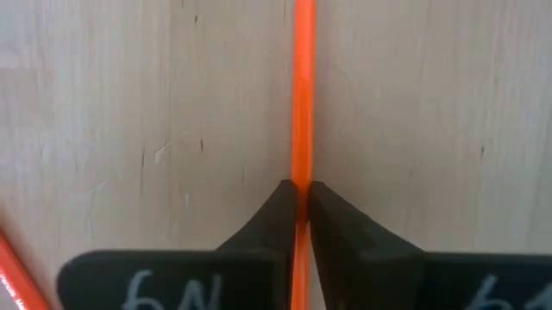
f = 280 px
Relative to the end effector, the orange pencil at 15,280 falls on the left.
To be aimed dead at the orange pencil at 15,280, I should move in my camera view down.
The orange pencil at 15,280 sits 3.9 inches from the camera.
